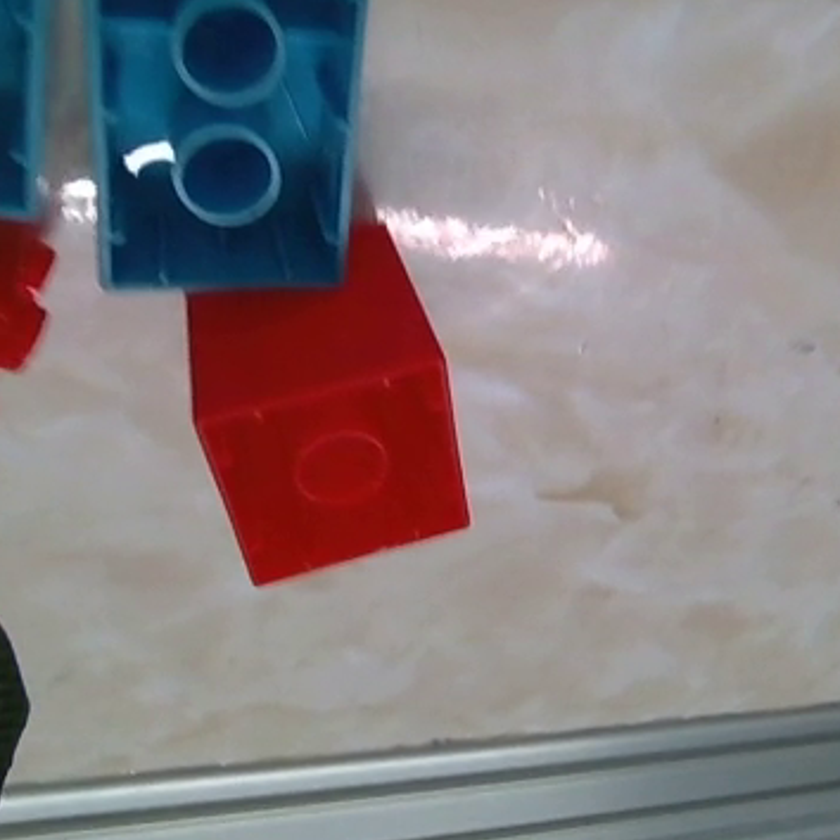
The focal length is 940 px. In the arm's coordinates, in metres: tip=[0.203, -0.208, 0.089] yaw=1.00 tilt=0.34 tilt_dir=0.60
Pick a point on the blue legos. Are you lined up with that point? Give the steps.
Blue legos: pixel (233, 13)
Spot straight below the gripper: (387, 441)
Error right in the image ≈ -0.012 m
Error up in the image ≈ 0.052 m
Image right, in the arm's axes = (cos(yaw), sin(yaw)) = (cos(1.00), sin(1.00)) = (0.540, 0.841)
Image up, in the arm's axes = (-sin(yaw), cos(yaw)) = (-0.841, 0.540)
Move = error right × image right + error up × image up = -0.012 × (0.540, 0.841) + 0.052 × (-0.841, 0.540) = (-0.050, 0.018) m
New position = tip + move = (0.203, -0.208) + (-0.050, 0.018) = (0.153, -0.190) m
Length of the move = √((-0.050)² + 0.018²) = 0.053 m
Lined up (within 0.02 m)? 0.053 ≥ 0.02, so no
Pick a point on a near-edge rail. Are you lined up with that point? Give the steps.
Near-edge rail: pixel (554, 784)
Spot straight below the gripper: (387, 441)
Error right in the image ≈ 0.046 m
Error up in the image ≈ -0.157 m
Image right, in the arm's axes = (cos(yaw), sin(yaw)) = (cos(1.00), sin(1.00)) = (0.540, 0.841)
Image up, in the arm's axes = (-sin(yaw), cos(yaw)) = (-0.841, 0.540)
Move = error right × image right + error up × image up = 0.046 × (0.540, 0.841) + (-0.157) × (-0.841, 0.540) = (0.157, -0.046) m
New position = tip + move = (0.203, -0.208) + (0.157, -0.046) = (0.360, -0.254) m
Length of the move = √(0.157² + (-0.046)²) = 0.164 m
Lined up (within 0.02 m)? 0.164 ≥ 0.02, so no
